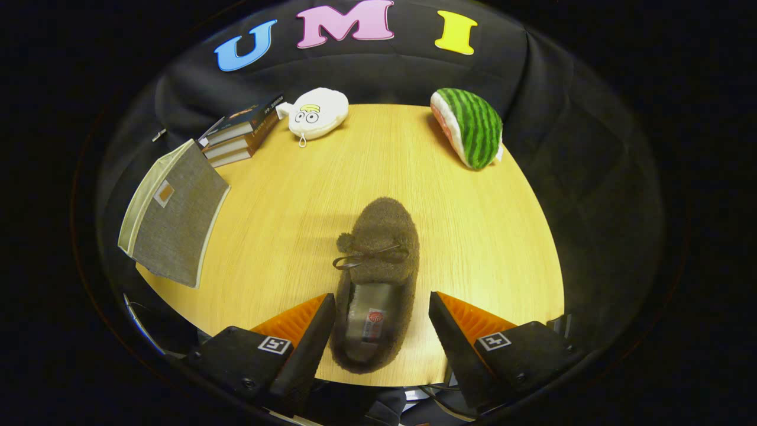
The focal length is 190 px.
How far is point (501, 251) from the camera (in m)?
0.26
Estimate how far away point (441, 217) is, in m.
0.30
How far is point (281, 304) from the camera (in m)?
0.22
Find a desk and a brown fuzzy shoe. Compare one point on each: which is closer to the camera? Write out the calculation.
Desk: at (485, 236), depth ≈ 27.5 cm
Brown fuzzy shoe: at (377, 278), depth ≈ 16.5 cm
Compare the depths: 16.5 < 27.5
Answer: brown fuzzy shoe
